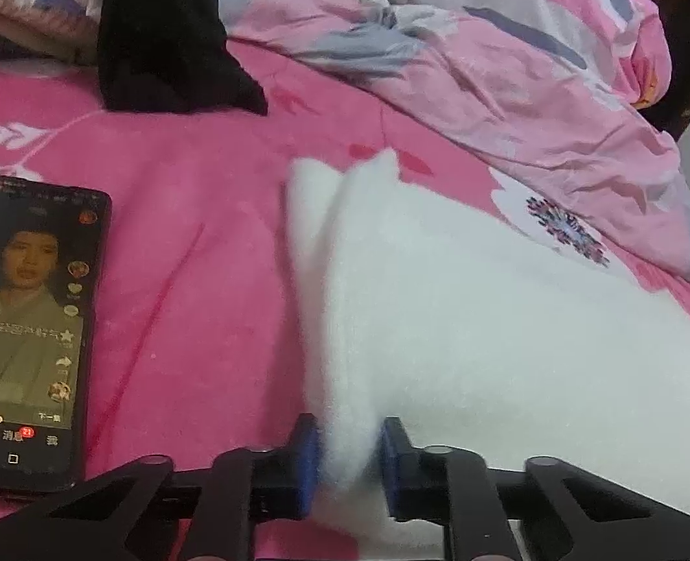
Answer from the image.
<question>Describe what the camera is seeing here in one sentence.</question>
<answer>A black gripper is at a folded white cloth on a pink floral bed, with a phone at the left, a black item at the top left and rumpled pink bedding behind.</answer>
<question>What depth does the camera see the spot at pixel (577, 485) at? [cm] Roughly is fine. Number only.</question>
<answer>8</answer>
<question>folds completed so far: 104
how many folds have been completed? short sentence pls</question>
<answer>104 folds have been completed so far.</answer>
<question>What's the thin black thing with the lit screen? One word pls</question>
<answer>Phone</answer>
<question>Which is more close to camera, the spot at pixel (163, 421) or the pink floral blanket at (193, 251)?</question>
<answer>spot at pixel (163, 421)</answer>
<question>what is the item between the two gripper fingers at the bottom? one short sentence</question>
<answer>It's a folded piece of white, fuzzy fabric.</answer>
